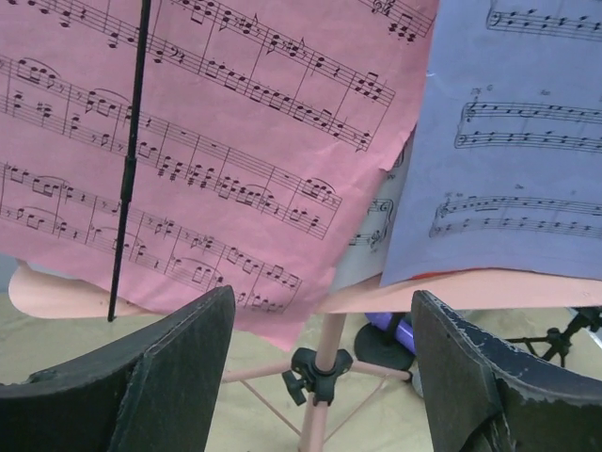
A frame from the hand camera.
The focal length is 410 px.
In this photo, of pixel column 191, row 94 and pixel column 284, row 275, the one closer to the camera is pixel column 191, row 94.
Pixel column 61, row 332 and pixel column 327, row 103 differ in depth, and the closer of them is pixel column 327, row 103.
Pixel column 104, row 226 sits 20.9 centimetres from the camera.
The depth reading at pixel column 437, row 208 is 20.2 centimetres.
